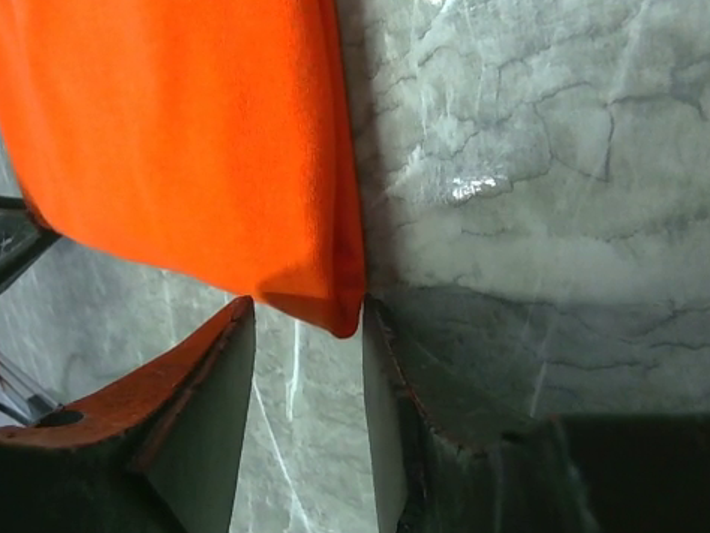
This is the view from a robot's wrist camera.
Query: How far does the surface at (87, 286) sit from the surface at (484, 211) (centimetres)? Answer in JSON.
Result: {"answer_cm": 27.1}
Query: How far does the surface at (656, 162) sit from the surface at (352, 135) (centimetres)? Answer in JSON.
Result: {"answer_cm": 6.5}
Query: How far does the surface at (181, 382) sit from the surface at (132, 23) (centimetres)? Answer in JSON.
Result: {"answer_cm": 10.3}
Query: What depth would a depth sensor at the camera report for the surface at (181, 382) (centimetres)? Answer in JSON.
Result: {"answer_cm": 9.2}
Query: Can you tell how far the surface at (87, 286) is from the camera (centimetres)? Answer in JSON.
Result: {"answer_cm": 32.2}
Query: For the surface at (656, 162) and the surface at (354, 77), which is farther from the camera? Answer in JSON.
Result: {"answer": "surface at (354, 77)"}
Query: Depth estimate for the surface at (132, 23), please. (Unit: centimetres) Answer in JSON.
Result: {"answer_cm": 14.7}
